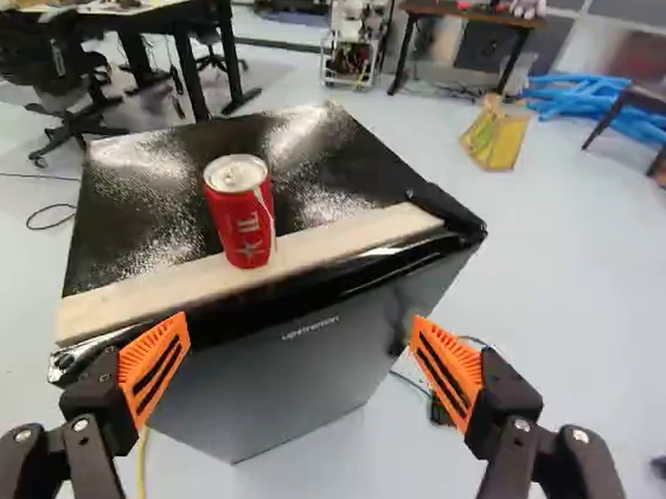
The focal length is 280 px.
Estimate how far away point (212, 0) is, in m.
1.520
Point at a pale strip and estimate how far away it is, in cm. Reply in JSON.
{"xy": [121, 301], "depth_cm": 28.0}
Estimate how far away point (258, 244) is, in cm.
27.8
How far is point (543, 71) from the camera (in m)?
2.577
